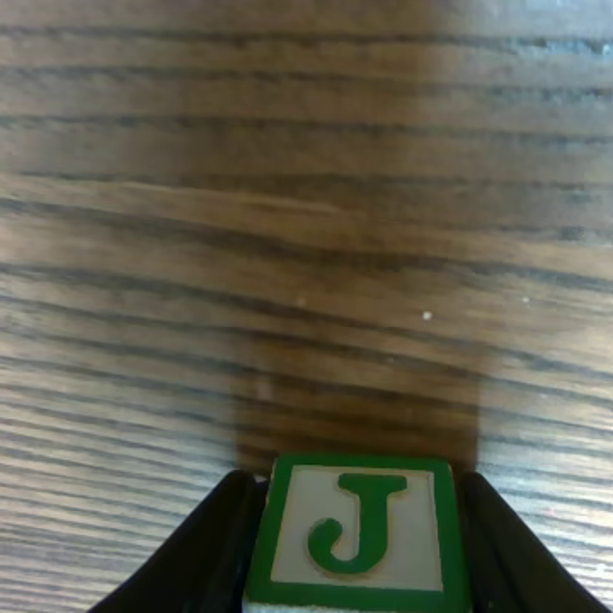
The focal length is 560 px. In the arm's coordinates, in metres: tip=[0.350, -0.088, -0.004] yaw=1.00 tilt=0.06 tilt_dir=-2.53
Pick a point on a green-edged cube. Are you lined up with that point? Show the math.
Green-edged cube: at (360, 550)
Spot straight below the gripper: (337, 484)
Offset right in the image ≈ 0.004 m
Offset up in the image ≈ 0.006 m, after correcting for the viewing angle (in raw pixels, the point is below the landing spot)
Image right, in the arm's axes = (cos(yaw), sin(yaw)) = (cos(1.00), sin(1.00)) = (0.540, 0.841)
Image up, in the arm's axes = (-sin(yaw), cos(yaw)) = (-0.841, 0.540)
Move = offset right * image right + offset up * image up = 0.004 * (0.540, 0.841) + 0.006 * (-0.841, 0.540) = (-0.003, 0.007) m
New position = tip + move = (0.350, -0.088) + (-0.003, 0.007) = (0.347, -0.081) m
Length of the move = sqrt((-0.003)^2 + 0.007^2) = 0.008 m
Lined up (within 0.02 m)? 0.008 < 0.02, so yes
